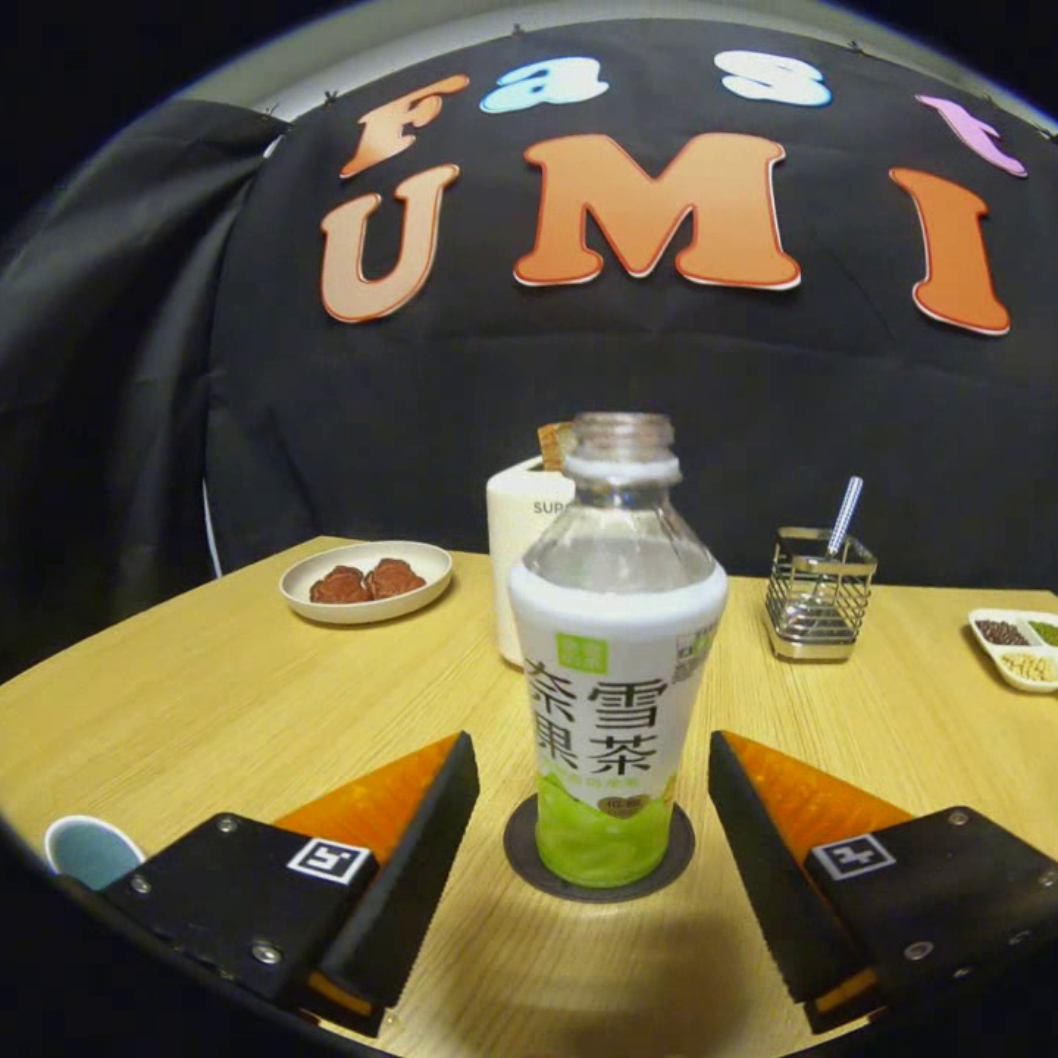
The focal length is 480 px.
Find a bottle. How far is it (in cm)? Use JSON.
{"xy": [617, 578], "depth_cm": 10.5}
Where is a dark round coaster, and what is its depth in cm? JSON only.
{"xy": [519, 832], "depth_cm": 18.4}
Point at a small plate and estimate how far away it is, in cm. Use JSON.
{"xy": [428, 560], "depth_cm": 51.3}
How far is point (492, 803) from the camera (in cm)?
20.6
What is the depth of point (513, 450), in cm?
57.9
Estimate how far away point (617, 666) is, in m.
0.10
